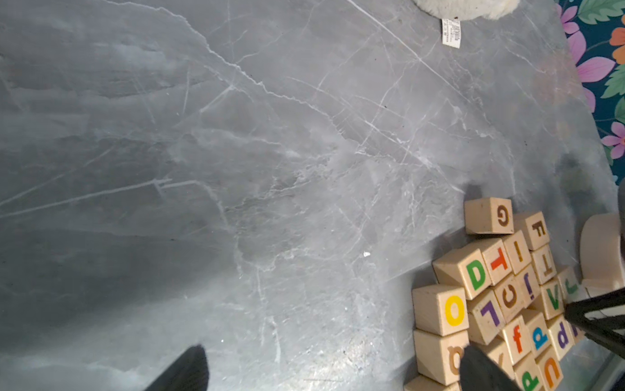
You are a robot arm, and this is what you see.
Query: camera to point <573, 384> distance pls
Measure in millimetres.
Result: 305
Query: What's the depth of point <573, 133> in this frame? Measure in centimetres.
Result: 38.8
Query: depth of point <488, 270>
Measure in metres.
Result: 0.240
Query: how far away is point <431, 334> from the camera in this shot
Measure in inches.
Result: 8.7
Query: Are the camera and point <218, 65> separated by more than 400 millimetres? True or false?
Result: false
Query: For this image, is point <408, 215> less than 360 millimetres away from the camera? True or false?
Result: true
